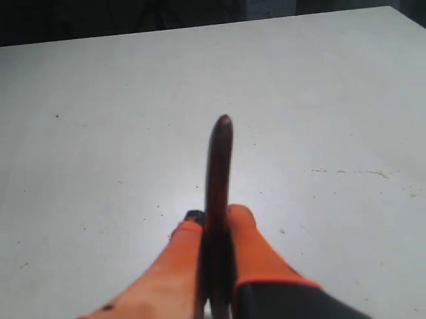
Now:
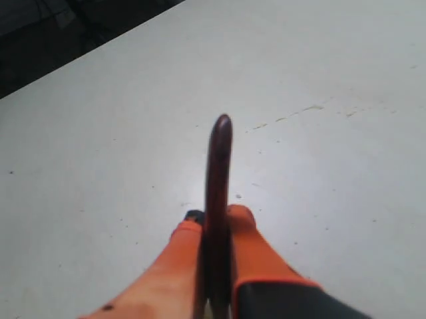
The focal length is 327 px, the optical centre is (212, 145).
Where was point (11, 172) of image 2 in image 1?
[57, 116]
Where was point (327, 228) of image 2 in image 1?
[361, 300]
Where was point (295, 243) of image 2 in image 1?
hidden
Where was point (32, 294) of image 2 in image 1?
[48, 245]
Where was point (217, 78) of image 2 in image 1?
[283, 108]
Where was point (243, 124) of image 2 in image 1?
[299, 163]
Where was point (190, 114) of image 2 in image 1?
[247, 132]
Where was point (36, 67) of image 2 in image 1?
[91, 22]
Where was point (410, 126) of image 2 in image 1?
out of view
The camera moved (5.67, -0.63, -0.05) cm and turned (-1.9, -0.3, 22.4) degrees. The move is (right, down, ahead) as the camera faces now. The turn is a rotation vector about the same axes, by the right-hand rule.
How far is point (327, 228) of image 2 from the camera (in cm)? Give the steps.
Same point in image 1: (361, 300)
Lens distortion: small
With the camera's turn undone = (361, 300) rotated by (1.9, 0.3, -22.4) degrees = (407, 220)
Disparity in x = 407 − 327 = 80 px
Pixels from centre = 407 − 212 = 195 px
Depth = (focal length × move right − pixels from centre × move ahead) ÷ disparity = (327 × 5.67 − 195 × (-0.05)) ÷ 80 = (1854.09 − (-9.75)) ÷ 80 = 1863.84 ÷ 80 = 23.3 cm
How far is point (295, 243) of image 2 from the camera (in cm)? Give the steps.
Same point in image 1: hidden, so can't triangulate
Estimated depth ≈ 23.5 cm
